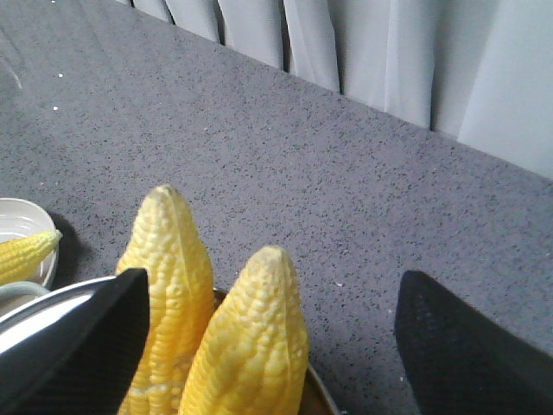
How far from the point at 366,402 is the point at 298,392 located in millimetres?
173

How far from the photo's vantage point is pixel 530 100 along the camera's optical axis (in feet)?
1.13

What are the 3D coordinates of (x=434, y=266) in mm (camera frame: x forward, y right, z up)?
(355, 130, -59)

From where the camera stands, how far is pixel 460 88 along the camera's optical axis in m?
0.40

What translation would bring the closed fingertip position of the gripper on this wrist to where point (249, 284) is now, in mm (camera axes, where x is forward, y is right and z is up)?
(19, -9, 1)

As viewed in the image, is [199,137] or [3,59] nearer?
[199,137]

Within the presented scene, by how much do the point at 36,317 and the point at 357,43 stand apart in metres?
0.39

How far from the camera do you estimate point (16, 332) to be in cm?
23.1

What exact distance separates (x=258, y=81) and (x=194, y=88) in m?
0.09

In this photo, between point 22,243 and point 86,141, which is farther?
point 86,141

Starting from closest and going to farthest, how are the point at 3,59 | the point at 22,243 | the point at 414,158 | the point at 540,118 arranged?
the point at 540,118
the point at 22,243
the point at 414,158
the point at 3,59

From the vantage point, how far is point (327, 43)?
47.4 centimetres

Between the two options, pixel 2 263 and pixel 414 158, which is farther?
pixel 414 158

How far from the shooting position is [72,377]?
0.07m

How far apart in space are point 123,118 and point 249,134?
0.18 meters

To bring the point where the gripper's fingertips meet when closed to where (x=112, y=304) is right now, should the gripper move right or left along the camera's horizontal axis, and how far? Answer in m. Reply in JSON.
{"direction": "left", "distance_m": 0.035}

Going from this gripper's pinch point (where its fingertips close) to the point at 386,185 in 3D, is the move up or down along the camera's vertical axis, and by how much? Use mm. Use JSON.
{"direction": "up", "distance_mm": 39}

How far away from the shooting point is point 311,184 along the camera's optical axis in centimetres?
43.4

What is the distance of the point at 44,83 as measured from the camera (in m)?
0.64

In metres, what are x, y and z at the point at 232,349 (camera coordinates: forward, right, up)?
(0.142, -0.015, -0.051)

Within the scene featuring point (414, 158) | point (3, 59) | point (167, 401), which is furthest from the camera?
point (3, 59)

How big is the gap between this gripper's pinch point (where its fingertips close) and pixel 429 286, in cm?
4.1

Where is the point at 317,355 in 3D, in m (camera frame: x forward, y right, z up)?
(0.325, 0.031, -0.122)

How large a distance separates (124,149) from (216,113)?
118 mm

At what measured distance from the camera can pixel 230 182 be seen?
455 millimetres

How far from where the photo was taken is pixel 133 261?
16.2cm

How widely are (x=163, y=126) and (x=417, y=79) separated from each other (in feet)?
0.99
